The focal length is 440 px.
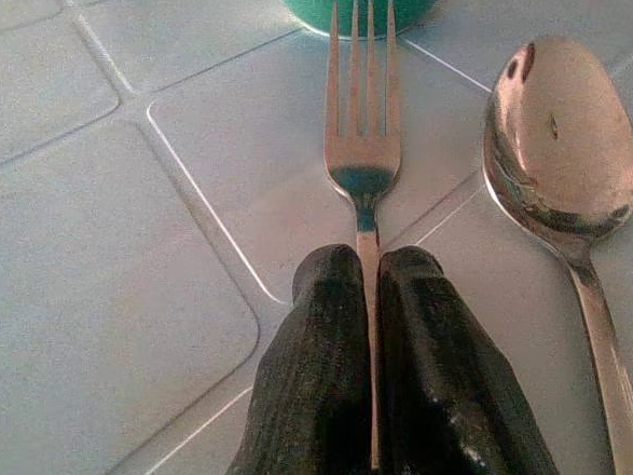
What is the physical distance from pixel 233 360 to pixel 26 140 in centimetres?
10.5

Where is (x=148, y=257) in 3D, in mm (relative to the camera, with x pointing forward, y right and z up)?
(110, -42, -5)

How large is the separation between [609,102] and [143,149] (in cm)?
13.4

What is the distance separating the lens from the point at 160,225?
0.382 ft

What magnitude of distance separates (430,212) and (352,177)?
0.023 metres

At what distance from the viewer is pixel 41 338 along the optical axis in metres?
0.097

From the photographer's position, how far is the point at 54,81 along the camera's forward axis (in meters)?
0.162

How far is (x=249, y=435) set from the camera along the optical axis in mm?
59

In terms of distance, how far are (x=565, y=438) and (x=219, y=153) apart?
112 mm

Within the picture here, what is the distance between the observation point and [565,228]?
0.350 ft

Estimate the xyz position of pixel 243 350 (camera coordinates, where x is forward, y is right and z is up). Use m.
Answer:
(0.094, -0.016, -0.024)

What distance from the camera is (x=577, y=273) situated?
10.1 centimetres

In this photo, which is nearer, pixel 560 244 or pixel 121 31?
pixel 560 244

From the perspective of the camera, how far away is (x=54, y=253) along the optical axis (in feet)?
0.367

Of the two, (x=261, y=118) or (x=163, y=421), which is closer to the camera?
(x=163, y=421)

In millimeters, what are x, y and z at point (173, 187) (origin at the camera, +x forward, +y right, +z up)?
(125, -41, 14)

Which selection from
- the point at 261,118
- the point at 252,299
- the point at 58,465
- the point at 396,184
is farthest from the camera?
the point at 261,118

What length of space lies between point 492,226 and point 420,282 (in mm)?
47

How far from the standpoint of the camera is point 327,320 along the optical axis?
69 millimetres

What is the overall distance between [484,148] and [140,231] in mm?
96

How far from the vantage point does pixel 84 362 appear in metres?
0.094

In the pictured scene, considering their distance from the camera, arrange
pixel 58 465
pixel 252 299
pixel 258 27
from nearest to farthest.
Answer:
pixel 58 465
pixel 252 299
pixel 258 27

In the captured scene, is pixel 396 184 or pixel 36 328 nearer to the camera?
pixel 36 328
